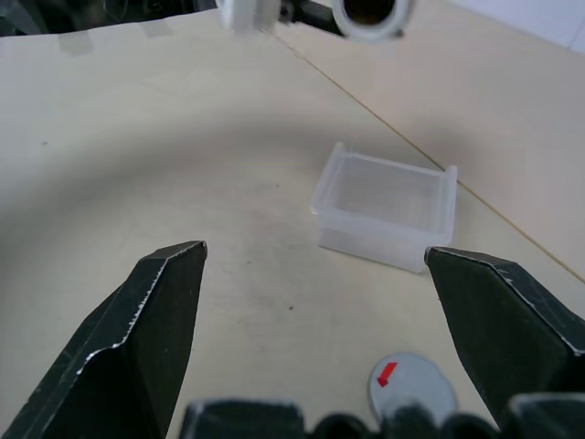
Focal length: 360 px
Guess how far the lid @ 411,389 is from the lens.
Approximately 214 mm

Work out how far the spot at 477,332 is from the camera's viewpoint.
Approximately 79 mm

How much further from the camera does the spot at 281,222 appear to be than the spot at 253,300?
Approximately 51 mm

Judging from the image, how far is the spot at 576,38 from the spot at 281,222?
Approximately 637 mm

